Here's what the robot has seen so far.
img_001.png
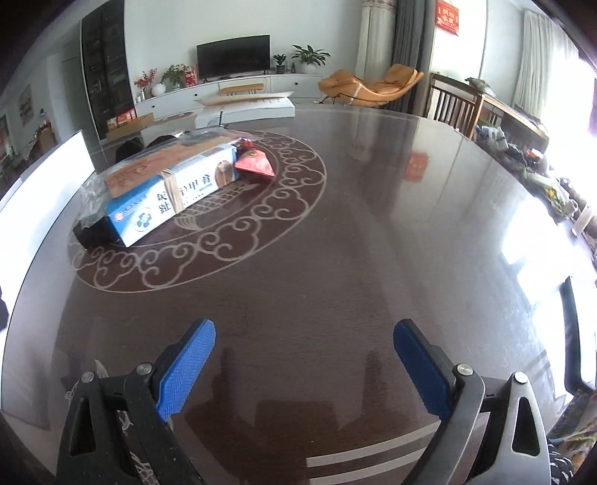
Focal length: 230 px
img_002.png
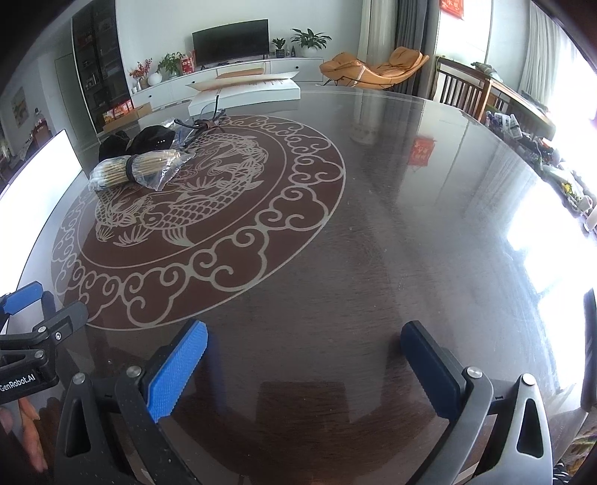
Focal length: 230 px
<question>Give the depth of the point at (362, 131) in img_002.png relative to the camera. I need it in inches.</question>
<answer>10.2 in.</answer>
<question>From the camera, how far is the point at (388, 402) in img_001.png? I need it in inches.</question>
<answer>4.1 in.</answer>
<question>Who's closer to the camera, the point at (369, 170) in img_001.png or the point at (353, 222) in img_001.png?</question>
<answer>The point at (353, 222) in img_001.png.</answer>
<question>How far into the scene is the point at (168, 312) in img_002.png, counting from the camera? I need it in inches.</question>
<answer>4.7 in.</answer>
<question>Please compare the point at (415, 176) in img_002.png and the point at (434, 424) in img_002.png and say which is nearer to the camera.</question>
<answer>The point at (434, 424) in img_002.png.</answer>
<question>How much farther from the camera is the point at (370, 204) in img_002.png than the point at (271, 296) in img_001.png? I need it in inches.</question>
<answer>0.9 in.</answer>
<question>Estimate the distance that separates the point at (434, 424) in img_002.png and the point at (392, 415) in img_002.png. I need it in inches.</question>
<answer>1.1 in.</answer>
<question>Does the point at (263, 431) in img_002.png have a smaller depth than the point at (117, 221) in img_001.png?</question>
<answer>Yep.</answer>
